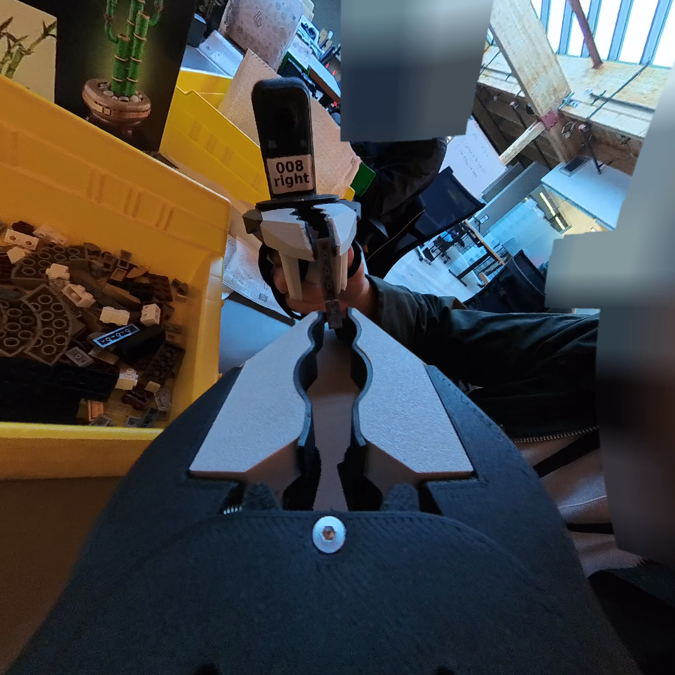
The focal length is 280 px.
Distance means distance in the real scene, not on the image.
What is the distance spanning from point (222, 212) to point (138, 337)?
12.8 centimetres

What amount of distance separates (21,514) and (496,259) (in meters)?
5.530

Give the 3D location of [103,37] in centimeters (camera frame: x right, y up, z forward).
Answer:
(-19.5, 25.0, 23.6)

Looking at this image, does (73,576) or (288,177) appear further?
(288,177)

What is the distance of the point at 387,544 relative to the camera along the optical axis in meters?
0.049

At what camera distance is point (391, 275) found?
3.125m

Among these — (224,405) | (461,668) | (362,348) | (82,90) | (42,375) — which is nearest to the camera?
(461,668)

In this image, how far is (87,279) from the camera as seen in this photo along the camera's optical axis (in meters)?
0.217

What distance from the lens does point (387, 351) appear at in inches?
4.03

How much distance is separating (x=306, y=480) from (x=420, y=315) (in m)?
0.274

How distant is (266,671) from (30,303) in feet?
0.819

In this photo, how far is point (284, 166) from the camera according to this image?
0.249 meters

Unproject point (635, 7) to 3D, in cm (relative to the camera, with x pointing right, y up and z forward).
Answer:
(420.8, 465.4, 399.5)

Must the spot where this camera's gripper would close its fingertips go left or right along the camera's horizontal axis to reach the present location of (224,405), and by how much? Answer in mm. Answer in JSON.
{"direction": "left", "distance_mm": 32}

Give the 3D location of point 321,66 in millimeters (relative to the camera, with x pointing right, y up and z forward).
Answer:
(-107, 1822, 1903)

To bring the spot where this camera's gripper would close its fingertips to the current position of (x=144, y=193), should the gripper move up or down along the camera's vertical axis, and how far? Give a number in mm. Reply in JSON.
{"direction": "up", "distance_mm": 101}

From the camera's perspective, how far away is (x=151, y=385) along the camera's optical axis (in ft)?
0.681

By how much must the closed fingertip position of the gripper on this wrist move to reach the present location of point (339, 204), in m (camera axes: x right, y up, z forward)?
(0.002, 0.092, 0.074)

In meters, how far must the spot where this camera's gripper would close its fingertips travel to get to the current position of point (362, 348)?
0.053

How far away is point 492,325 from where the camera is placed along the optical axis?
0.417 m

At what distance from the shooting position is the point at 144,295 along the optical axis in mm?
239

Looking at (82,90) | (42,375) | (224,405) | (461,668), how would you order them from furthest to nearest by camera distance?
(82,90) → (42,375) → (224,405) → (461,668)

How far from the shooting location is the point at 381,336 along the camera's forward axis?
0.111 m

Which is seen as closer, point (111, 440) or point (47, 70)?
point (111, 440)

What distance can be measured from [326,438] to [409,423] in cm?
24.4

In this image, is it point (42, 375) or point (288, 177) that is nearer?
point (42, 375)

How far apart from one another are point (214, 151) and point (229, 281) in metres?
0.198
